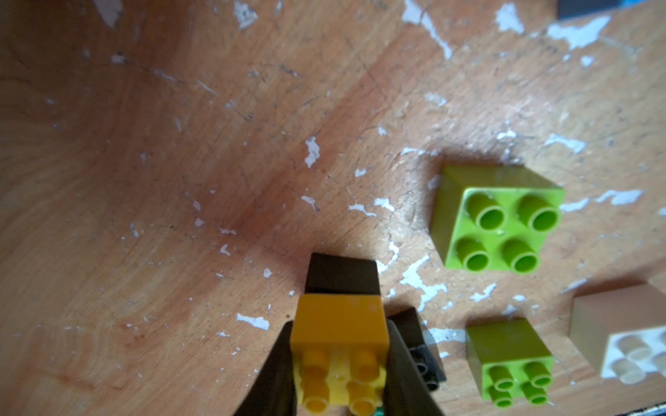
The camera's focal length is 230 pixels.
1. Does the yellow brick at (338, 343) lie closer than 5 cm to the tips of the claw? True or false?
True
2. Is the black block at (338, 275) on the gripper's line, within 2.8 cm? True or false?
True
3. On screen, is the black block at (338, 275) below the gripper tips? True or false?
False
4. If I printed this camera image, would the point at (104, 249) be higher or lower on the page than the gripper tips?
Higher
